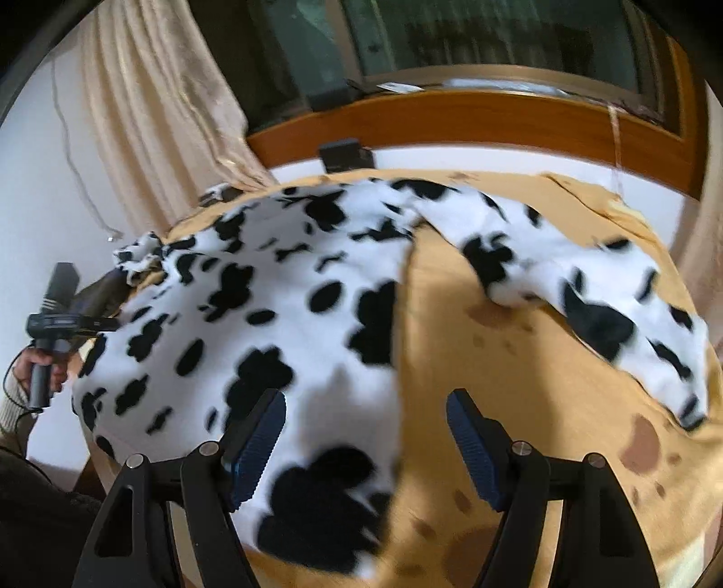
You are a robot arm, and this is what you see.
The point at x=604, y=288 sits 13 cm from the camera.
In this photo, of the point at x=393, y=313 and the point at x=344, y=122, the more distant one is the point at x=344, y=122.
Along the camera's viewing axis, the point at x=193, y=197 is 83 cm out.
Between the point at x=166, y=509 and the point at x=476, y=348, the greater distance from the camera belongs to the point at x=476, y=348.
